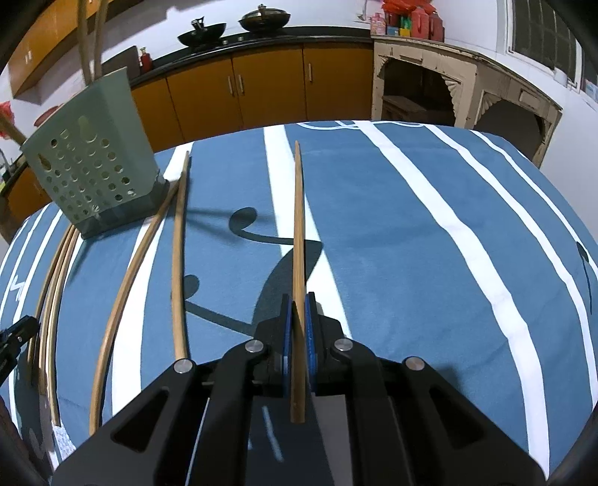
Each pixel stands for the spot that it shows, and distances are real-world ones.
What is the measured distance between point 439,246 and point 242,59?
126.6 centimetres

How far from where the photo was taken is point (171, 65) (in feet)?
2.629

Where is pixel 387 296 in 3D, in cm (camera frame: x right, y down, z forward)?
(5.3, 3.2, 12.9)

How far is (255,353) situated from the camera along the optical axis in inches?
2.77

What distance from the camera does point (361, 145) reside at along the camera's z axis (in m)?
0.249

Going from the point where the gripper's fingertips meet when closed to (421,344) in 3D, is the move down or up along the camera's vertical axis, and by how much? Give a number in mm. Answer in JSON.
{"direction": "down", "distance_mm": 21}

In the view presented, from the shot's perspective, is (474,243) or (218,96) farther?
(218,96)

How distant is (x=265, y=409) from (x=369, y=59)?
57.73 inches

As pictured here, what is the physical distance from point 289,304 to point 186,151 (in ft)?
0.825

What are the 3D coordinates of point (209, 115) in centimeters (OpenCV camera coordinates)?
(-50.8, -72.2, 110.0)

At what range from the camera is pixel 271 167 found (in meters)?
0.224

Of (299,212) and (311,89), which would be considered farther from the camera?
(311,89)

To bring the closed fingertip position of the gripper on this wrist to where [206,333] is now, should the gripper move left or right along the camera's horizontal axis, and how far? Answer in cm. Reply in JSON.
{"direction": "left", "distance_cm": 5.5}

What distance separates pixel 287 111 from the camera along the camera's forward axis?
3.871 ft

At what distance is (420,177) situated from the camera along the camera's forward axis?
207mm

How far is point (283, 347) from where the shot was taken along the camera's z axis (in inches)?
2.93

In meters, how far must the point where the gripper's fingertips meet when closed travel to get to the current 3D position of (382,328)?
0.048

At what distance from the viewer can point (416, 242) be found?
15.4 centimetres

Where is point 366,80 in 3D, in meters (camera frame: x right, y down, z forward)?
(0.393, -0.943, 1.055)

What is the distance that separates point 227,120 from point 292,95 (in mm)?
396

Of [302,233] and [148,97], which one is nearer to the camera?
[302,233]

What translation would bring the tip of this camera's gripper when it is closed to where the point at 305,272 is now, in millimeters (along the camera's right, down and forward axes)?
(3, -18, 15)

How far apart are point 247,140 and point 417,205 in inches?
8.53

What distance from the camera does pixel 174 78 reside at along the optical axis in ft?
2.845

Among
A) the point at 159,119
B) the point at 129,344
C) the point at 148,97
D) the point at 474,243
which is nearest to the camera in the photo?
the point at 129,344

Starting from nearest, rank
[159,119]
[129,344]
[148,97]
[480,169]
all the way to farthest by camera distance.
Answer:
[129,344] < [480,169] < [148,97] < [159,119]

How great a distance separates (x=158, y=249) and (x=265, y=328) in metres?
0.128
